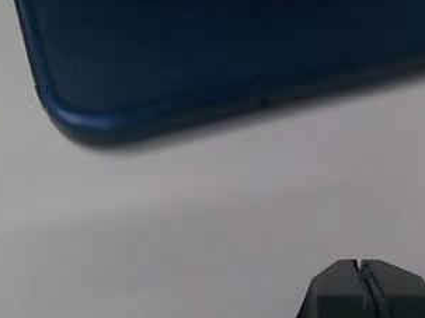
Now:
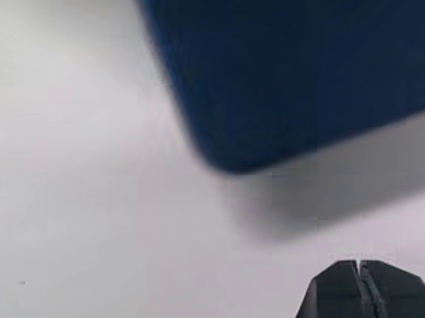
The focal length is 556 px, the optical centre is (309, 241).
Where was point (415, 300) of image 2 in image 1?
on the gripper
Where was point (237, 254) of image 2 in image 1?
out of view
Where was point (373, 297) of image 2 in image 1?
on the gripper
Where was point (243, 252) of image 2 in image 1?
out of view
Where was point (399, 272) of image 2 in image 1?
on the gripper
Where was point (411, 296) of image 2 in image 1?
on the gripper
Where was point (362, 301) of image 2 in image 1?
on the gripper
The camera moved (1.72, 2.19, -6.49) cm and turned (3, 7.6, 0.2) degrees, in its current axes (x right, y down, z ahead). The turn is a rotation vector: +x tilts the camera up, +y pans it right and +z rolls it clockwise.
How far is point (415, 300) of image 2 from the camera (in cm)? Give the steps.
Same point in image 1: it moves with the camera, so can't triangulate
Depth by eye ~ 7.4 cm
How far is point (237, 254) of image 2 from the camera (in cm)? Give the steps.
Same point in image 1: out of view, so can't triangulate
Depth by eye ~ 15.5 cm
